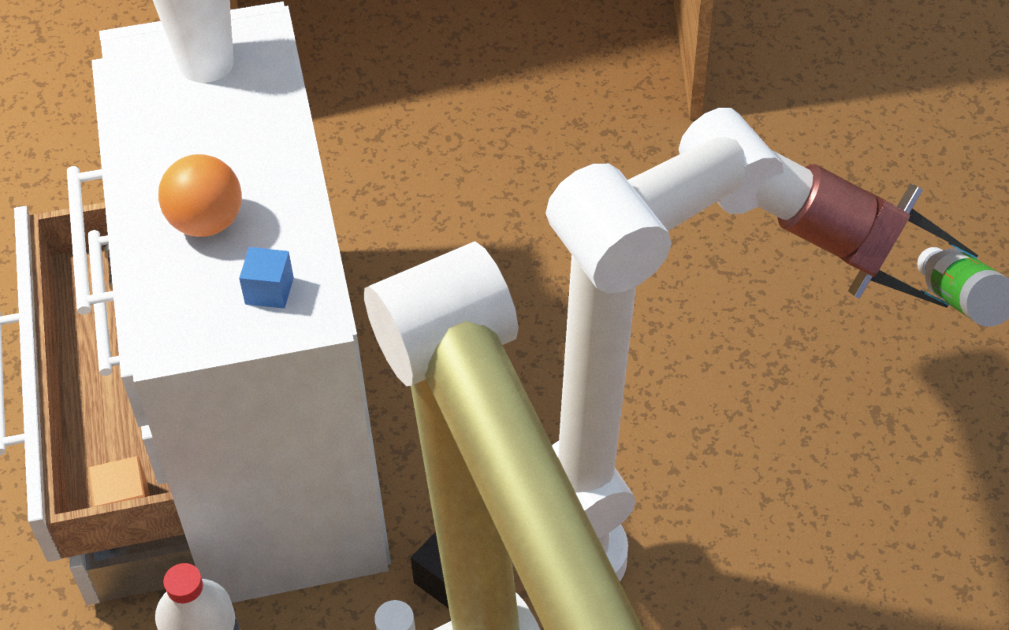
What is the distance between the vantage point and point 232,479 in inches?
53.96

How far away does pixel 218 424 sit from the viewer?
4.288ft

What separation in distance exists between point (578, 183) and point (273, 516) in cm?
45.1

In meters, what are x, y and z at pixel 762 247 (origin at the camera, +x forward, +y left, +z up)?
(1.781, -0.281, 0.073)

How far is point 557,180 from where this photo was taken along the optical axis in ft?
6.07

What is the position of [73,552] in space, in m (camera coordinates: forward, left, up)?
(1.439, 0.379, -0.209)

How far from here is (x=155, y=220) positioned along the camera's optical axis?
1347 millimetres

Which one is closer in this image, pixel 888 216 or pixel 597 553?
pixel 597 553

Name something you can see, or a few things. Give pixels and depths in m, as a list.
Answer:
- cube (266,277): 1.263 m

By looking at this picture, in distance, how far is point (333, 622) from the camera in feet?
4.94

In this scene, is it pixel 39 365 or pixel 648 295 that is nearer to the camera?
pixel 39 365

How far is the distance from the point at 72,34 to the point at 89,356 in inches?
23.78

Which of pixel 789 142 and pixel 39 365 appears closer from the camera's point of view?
pixel 39 365

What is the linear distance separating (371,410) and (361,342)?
88mm

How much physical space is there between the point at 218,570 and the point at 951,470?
0.71m

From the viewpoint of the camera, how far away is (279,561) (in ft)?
4.87

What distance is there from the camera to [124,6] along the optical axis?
2053 millimetres

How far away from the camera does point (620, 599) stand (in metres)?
0.95
